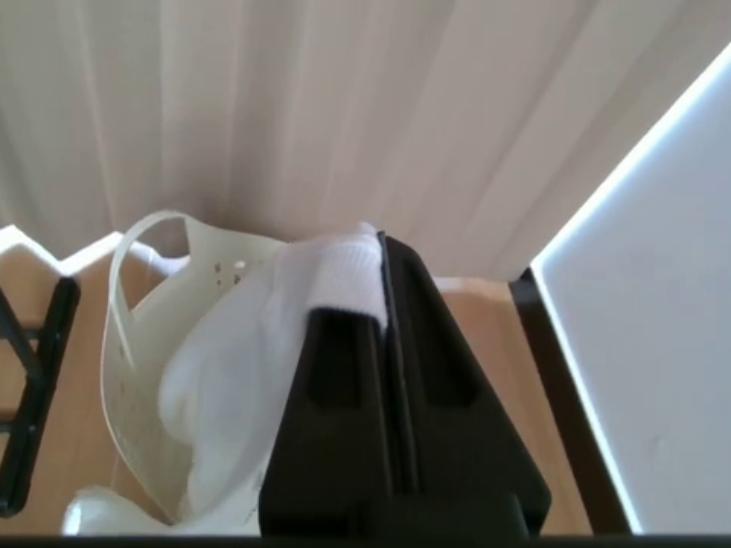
Pick the farther one: point <538, 221> or point <213, 175>.
Point <538, 221>.

Now find how far point <658, 227> is from point <354, 116>.
21.0 inches.

What is the depth value of point <354, 116>?
30.8 inches.

Depth reading at point <658, 227>?
33.3 inches.

How far is point <92, 404> from where the picture was taken?
31.7 inches.

depth of point <573, 119> relative to point <0, 324>, how much more
7.5 inches.

How distant is point <213, 175> from point <0, 324>?
15.6 inches.

Using depth, how far is point <92, 404> from point <573, 119>?
36.6 inches.

